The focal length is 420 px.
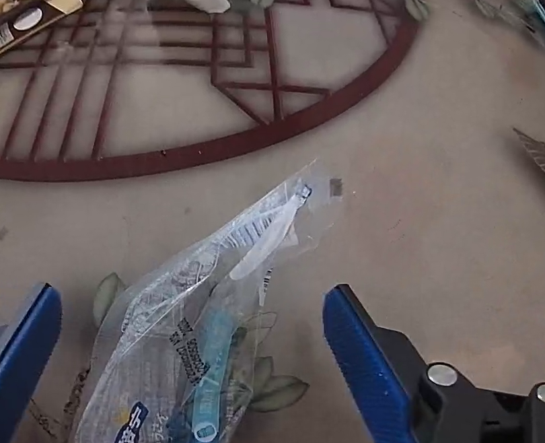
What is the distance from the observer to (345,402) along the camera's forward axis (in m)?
0.131

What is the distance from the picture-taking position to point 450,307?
15.1 cm

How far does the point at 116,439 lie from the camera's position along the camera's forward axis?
9.1 centimetres

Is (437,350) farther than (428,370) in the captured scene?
Yes

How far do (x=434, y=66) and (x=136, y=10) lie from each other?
173 millimetres

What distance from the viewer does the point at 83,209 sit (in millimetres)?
146

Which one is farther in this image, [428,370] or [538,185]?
[538,185]

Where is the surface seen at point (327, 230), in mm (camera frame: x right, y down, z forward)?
(21, 4, 158)

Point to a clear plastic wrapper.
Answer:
(184,357)

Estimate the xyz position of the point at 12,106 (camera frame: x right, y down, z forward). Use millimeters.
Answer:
(-121, -54, 162)

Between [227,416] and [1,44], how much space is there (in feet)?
0.681

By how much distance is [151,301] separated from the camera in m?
0.111

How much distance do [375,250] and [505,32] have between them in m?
0.219

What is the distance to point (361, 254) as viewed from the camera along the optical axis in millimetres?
156

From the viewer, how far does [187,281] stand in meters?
0.111

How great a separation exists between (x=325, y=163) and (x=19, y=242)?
0.127 m

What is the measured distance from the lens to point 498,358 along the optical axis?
0.473ft

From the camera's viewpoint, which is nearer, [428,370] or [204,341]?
[428,370]
